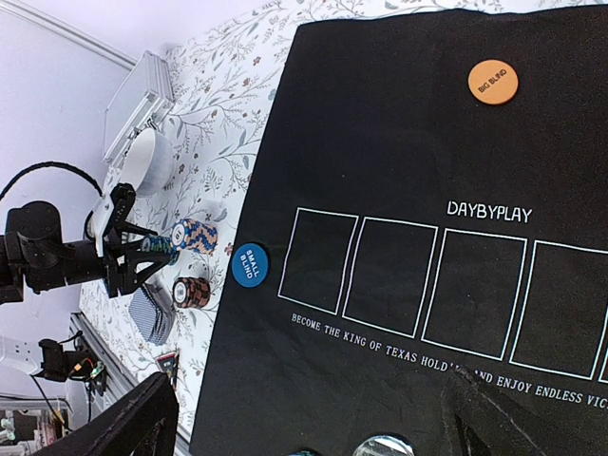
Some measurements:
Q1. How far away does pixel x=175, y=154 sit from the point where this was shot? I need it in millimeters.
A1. I'd say 528 mm.

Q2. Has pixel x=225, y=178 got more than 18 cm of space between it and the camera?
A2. Yes.

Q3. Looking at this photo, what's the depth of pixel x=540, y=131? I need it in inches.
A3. The depth is 8 in.

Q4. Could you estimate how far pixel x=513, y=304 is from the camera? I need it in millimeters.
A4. It's about 207 mm away.

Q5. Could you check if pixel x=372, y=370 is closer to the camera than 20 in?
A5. Yes.

